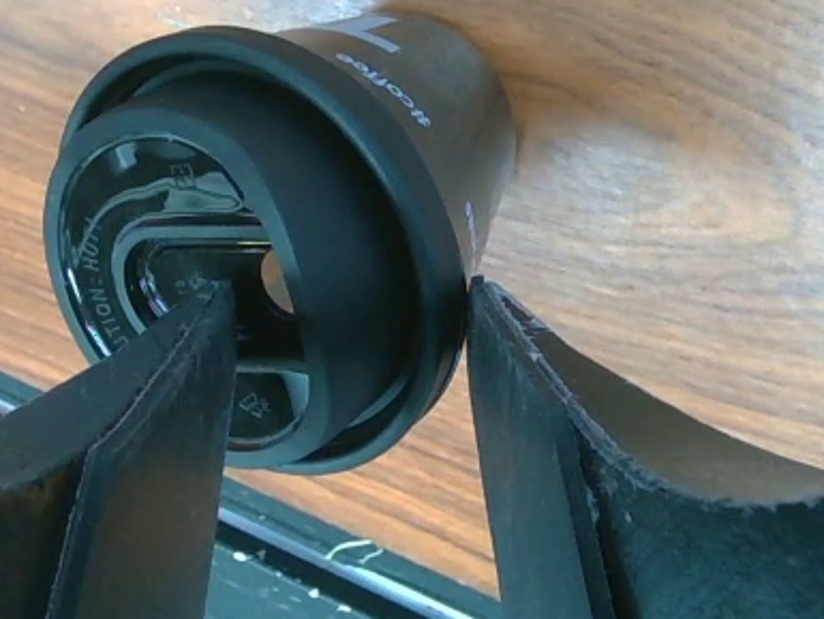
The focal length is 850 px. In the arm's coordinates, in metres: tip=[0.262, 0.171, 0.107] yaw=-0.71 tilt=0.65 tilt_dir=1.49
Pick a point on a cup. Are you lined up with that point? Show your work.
Cup: pixel (397, 129)
Spot straight below the gripper: (351, 297)
Offset right in the picture ≈ 0.007 m
Offset up in the picture ≈ 0.031 m
Picture right, in the arm's axes = (cos(yaw), sin(yaw)) = (cos(-0.71), sin(-0.71)) = (0.758, -0.652)
Picture up, in the arm's axes = (-sin(yaw), cos(yaw)) = (0.652, 0.758)
Move = offset right × picture right + offset up × picture up = 0.007 × (0.758, -0.652) + 0.031 × (0.652, 0.758) = (0.026, 0.019) m
New position = tip + move = (0.262, 0.171) + (0.026, 0.019) = (0.288, 0.190) m
Distance to move = √(0.026² + 0.019²) = 0.032 m
Lined up (within 0.02 m)? 0.032 ≥ 0.02, so no
